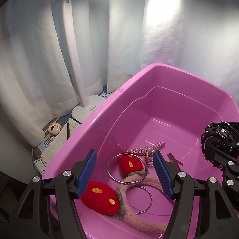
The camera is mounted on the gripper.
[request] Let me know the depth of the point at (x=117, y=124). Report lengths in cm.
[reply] about 19.6 cm
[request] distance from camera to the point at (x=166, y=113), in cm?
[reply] about 33.2 cm
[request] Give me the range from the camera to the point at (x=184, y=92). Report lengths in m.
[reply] about 0.259 m
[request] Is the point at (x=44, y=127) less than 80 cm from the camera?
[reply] yes
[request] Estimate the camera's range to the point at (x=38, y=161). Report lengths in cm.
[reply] about 28.1 cm
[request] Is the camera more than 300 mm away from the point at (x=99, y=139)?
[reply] no
